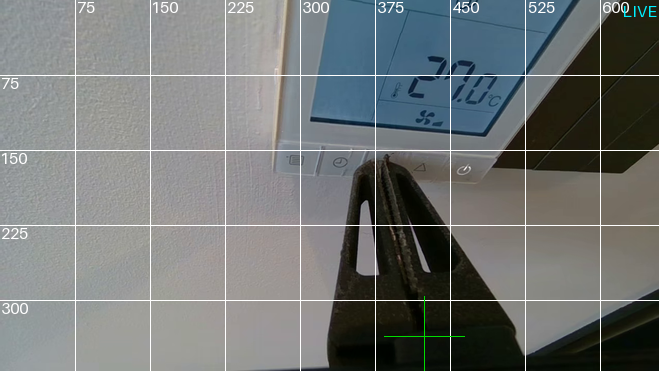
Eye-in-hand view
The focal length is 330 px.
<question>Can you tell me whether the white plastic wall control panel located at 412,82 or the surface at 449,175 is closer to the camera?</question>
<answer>the white plastic wall control panel located at 412,82</answer>
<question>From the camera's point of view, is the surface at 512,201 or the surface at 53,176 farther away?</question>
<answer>the surface at 512,201</answer>
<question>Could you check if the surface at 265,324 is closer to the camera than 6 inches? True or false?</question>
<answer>false</answer>
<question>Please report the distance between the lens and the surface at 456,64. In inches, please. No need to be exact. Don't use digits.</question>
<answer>four inches</answer>
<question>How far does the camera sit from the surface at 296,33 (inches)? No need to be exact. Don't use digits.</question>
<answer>three inches</answer>
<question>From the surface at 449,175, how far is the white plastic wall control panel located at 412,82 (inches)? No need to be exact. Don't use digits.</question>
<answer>two inches</answer>
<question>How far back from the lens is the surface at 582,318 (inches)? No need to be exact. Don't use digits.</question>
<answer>fifteen inches</answer>
